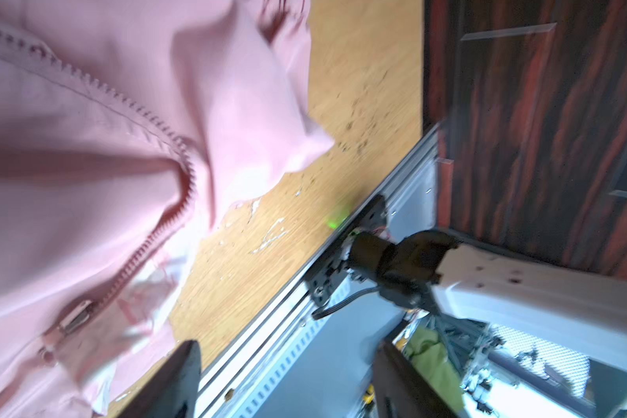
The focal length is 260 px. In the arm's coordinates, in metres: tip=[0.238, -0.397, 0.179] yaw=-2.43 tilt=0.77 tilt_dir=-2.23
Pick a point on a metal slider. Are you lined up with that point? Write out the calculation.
Metal slider: pixel (75, 316)
Going straight down, the gripper lands at: (162, 249)
Gap right in the image ≈ -0.049 m
Gap up in the image ≈ -0.031 m
Image right, in the arm's axes = (cos(yaw), sin(yaw)) = (cos(-2.43), sin(-2.43)) = (-0.757, -0.653)
Image up, in the arm's axes = (-sin(yaw), cos(yaw)) = (0.653, -0.757)
Move = gap right · image right + gap up · image up = -0.049 · (-0.757, -0.653) + (-0.031) · (0.653, -0.757) = (0.017, 0.055) m
Target = tip + move = (0.238, -0.397) + (0.017, 0.055) = (0.255, -0.342) m
Length of the move = √(0.017² + 0.055²) = 0.058 m
Lined up (within 0.02 m)? 0.058 ≥ 0.02, so no
